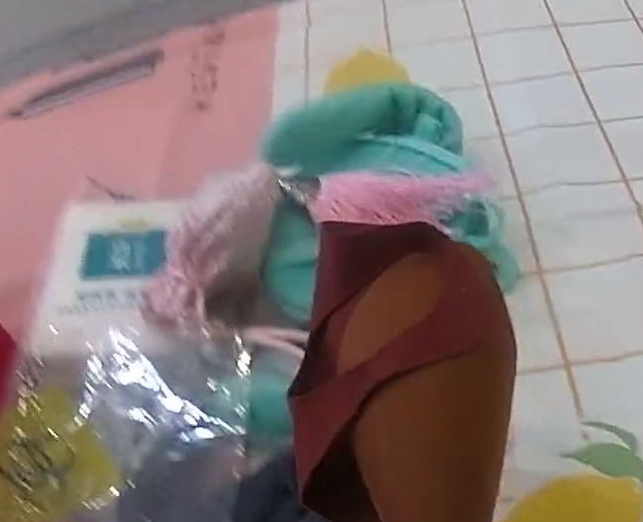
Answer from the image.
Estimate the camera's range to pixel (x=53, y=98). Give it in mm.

511

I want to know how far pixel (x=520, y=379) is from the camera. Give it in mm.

262

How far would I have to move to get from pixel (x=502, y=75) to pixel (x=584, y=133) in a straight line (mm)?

70

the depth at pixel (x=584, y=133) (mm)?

348

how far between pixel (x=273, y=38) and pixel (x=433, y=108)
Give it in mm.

180

